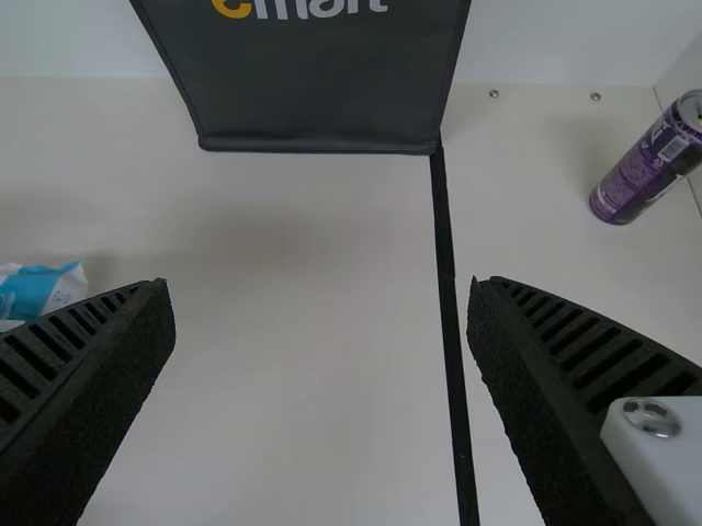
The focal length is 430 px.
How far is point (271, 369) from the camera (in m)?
0.429
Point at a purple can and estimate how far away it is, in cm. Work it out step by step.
Location: (647, 166)
Edge pixels: (636, 142), (677, 178)
Size in the image = sqrt((677 - 636)^2 + (178 - 142)^2) = 55 px
Physical size: about 5.1 cm
Distance = focal length * physical size / size in the image = 430 * 5.1 / 55 = 39.9 cm
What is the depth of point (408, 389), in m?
0.422
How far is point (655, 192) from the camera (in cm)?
43.6
